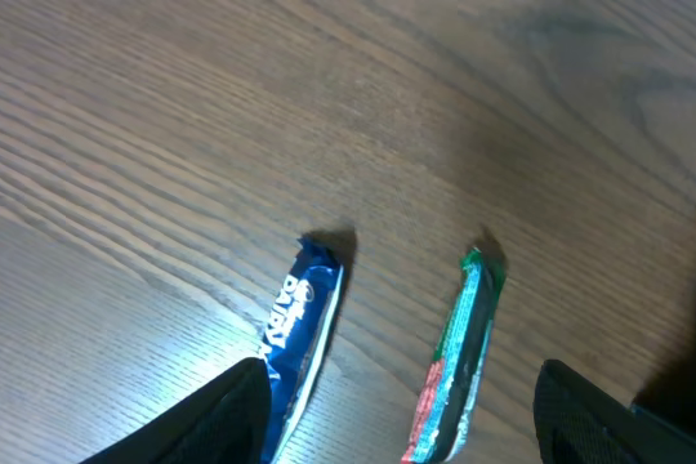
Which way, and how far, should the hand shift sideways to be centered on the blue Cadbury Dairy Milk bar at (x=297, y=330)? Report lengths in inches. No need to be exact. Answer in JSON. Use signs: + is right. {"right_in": -2}
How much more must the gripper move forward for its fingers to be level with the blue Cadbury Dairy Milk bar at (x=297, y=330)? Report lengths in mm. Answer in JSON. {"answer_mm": 121}
